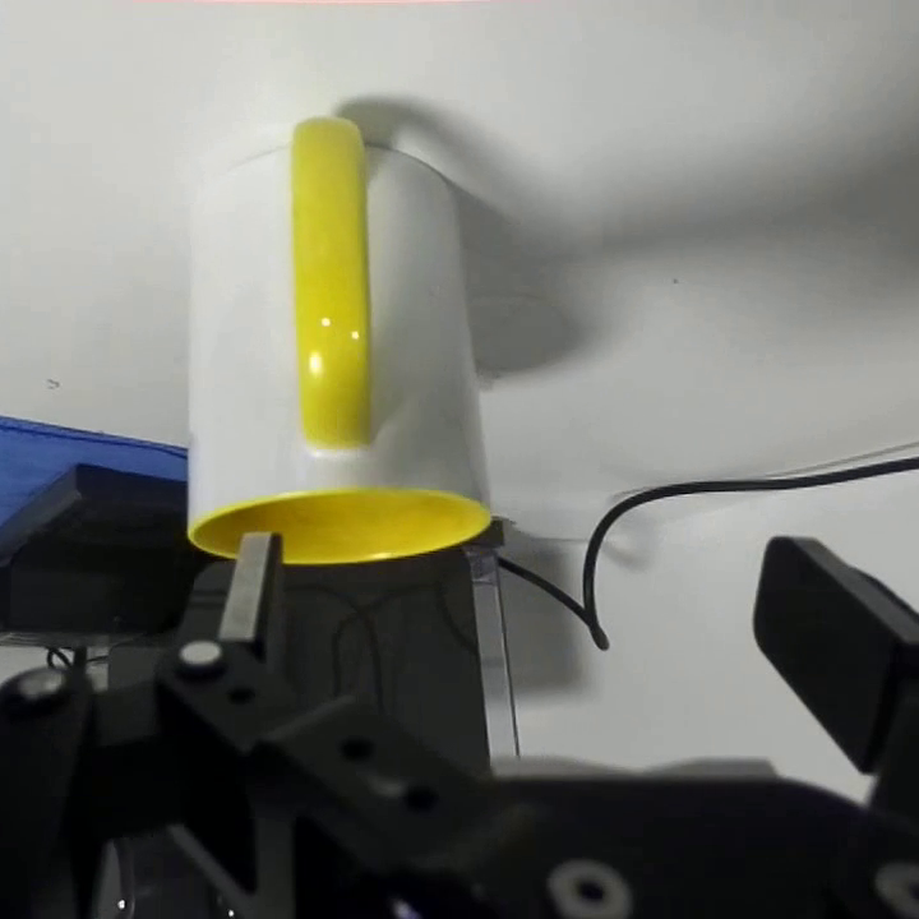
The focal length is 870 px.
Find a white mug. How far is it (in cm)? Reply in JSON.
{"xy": [337, 461], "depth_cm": 19.9}
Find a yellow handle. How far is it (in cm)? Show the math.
Location: (326, 148)
Opposite edges: (326, 117), (335, 447)
Span in pixels = √((335 − 326)² + (447 − 117)²) = 330 px
Actual span ≈ 7.5 cm
Distance from the camera = focal length × actual span / span in pixels = 870 × 7.5 / 330 = 19.8 cm
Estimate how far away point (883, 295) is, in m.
0.33
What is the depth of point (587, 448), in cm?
48.9
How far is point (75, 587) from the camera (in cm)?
54.4
